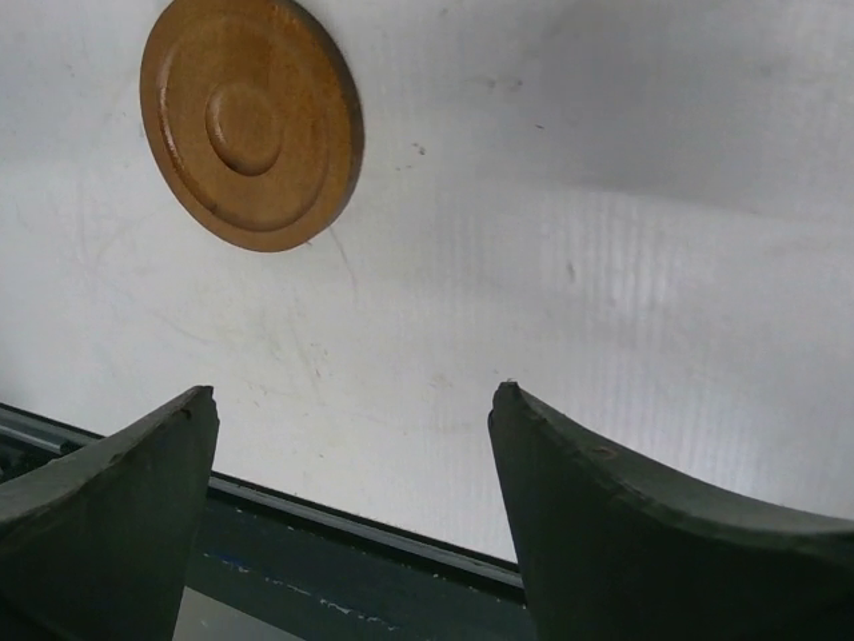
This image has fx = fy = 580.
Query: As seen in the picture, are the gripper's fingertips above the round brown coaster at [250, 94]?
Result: no
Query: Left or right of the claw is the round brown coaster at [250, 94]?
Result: left
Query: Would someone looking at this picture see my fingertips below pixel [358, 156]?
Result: yes
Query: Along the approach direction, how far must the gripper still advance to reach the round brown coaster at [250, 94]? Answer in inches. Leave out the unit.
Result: 5.7
